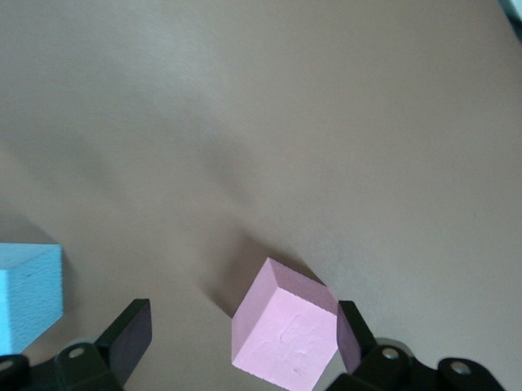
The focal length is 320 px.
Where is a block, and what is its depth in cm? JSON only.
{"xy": [285, 318], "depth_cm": 20.9}
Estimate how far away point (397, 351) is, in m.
0.105
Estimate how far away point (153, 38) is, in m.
0.234
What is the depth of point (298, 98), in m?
0.250
